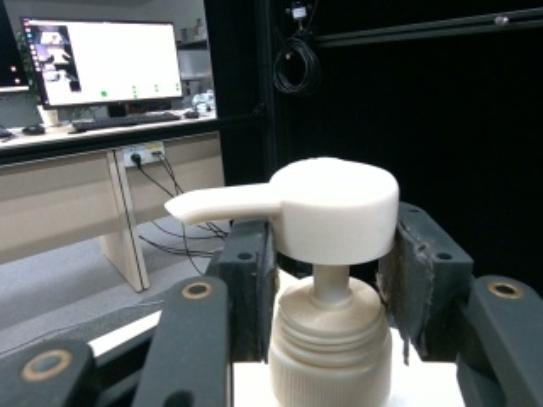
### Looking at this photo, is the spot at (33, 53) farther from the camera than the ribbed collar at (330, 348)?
Yes

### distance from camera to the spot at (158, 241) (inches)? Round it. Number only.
86

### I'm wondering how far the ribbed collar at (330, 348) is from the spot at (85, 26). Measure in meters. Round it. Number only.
1.93

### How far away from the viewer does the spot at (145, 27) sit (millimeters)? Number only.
1753

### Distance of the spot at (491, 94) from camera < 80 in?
Yes

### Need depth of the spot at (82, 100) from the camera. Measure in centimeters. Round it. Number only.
172

